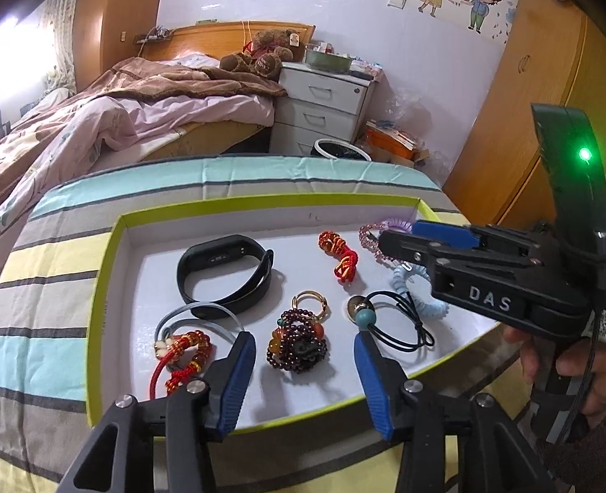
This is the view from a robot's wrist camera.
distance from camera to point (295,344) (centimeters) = 12.7
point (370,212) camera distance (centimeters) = 23.6
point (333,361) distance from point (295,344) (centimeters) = 3.1
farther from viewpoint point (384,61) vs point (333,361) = point (384,61)
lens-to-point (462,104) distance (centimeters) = 108.9
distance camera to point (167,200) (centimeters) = 22.3
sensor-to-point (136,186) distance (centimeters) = 22.8
